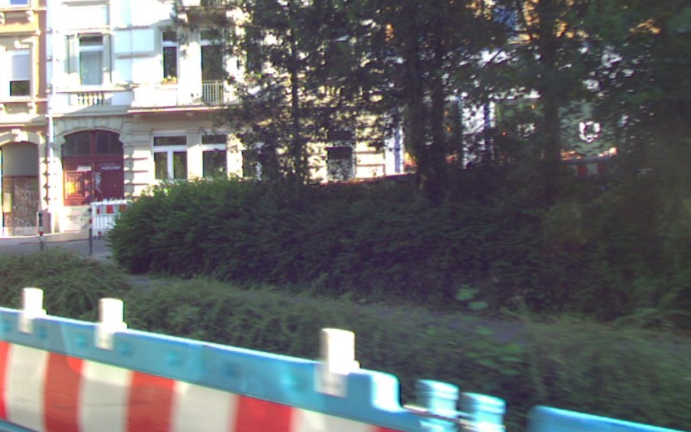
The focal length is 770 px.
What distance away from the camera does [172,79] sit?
27.9 m

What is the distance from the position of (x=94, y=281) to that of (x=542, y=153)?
17.0 feet

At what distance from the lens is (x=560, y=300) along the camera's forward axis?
869 centimetres

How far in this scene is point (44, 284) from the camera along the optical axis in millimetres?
7404

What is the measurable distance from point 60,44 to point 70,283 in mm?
23153

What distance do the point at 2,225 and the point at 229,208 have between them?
20.3 metres

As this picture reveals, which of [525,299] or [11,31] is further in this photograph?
[11,31]

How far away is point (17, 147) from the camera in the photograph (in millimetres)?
28275

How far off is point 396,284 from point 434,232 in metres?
0.88

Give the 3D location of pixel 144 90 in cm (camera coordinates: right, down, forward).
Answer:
(-751, -454, 2784)

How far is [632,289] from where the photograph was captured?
319 inches

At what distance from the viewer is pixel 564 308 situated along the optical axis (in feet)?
28.3

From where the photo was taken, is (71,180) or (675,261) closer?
(675,261)

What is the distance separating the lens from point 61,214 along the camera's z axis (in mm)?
28193

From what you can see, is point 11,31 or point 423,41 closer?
point 423,41

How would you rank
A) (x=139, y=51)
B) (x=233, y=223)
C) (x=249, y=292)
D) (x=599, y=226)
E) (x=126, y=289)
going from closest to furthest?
1. (x=126, y=289)
2. (x=599, y=226)
3. (x=249, y=292)
4. (x=233, y=223)
5. (x=139, y=51)

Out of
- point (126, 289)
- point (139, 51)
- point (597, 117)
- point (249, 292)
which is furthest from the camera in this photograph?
point (139, 51)

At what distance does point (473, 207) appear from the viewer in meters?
9.39

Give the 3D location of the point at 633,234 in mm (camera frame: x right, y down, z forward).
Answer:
(2912, 172, 8201)

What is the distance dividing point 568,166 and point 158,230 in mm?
6186

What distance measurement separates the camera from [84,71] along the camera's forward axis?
1129 inches

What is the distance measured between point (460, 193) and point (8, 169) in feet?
75.9

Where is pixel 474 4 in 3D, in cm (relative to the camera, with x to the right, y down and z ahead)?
(155, -252, 947)
